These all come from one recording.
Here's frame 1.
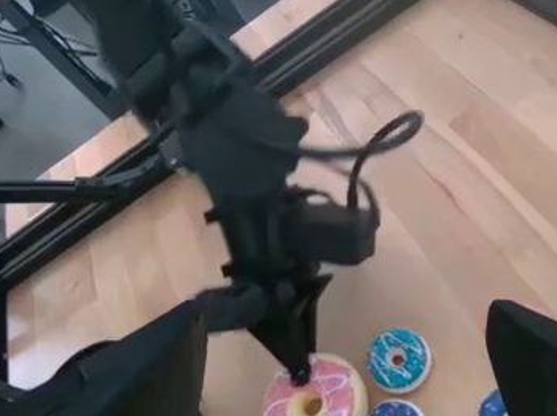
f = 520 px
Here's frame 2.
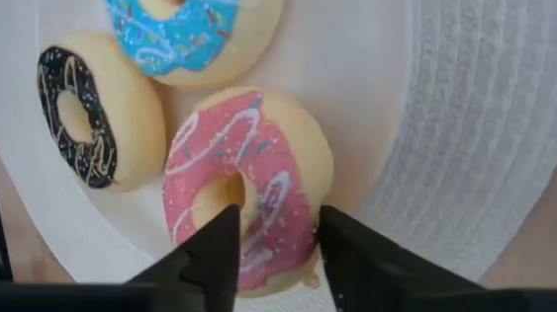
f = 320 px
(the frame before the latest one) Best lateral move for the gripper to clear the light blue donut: left.
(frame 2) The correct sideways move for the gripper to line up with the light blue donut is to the left.
